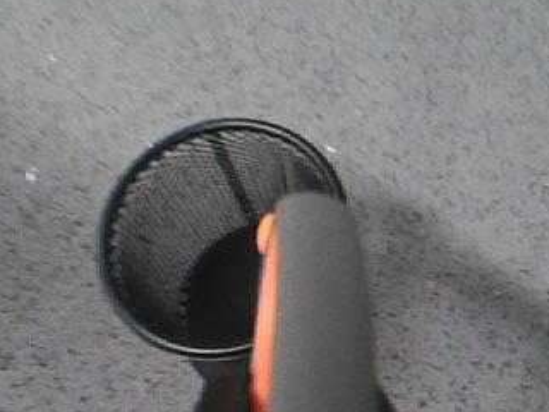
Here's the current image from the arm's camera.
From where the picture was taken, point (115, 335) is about 38.1 centimeters away.
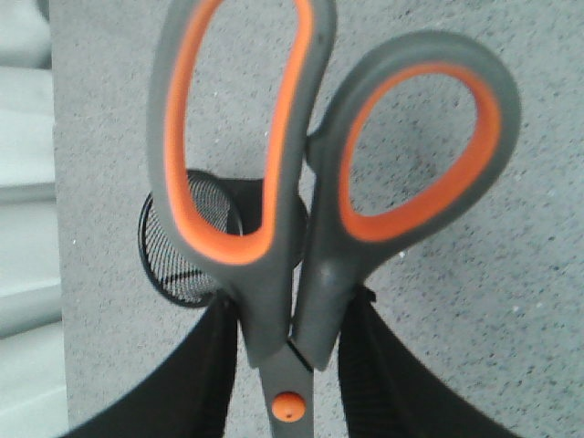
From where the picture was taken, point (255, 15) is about 37.7 centimeters away.
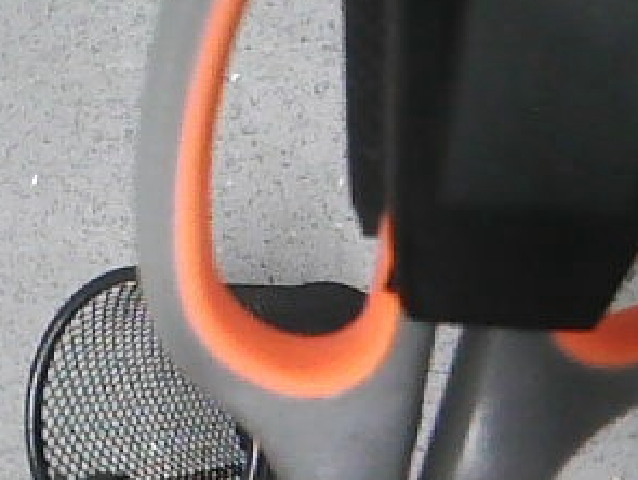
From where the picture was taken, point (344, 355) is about 11.1 centimeters away.
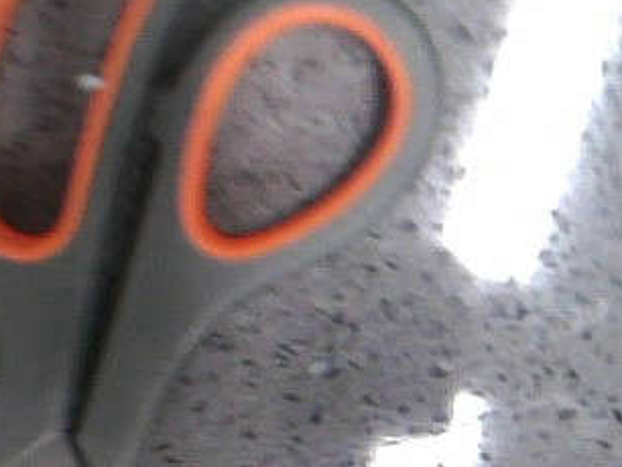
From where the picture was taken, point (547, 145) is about 16.8 centimeters away.
